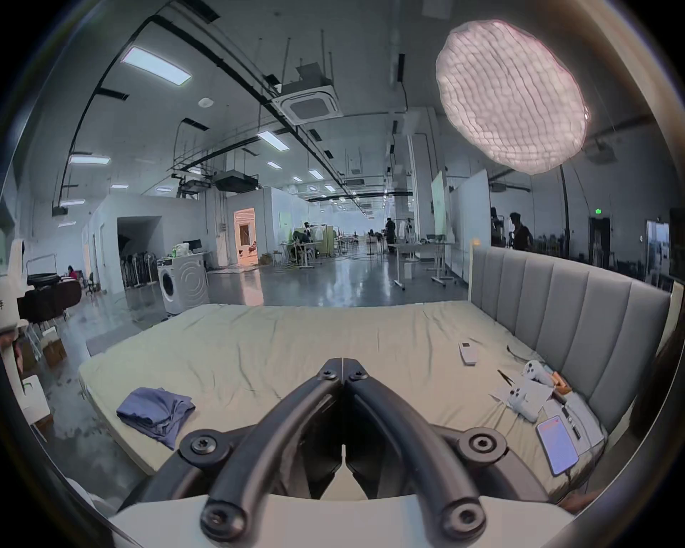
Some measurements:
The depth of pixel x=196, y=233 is 6.80 m.
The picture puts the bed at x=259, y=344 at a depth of 0.80 m.
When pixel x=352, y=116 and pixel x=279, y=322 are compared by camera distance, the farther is pixel x=352, y=116.
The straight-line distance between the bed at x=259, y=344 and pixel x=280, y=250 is 7.16 m.
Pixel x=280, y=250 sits 7.55 m from the camera.
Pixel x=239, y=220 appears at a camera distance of 7.67 m.
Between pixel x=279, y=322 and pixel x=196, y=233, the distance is 8.32 m.
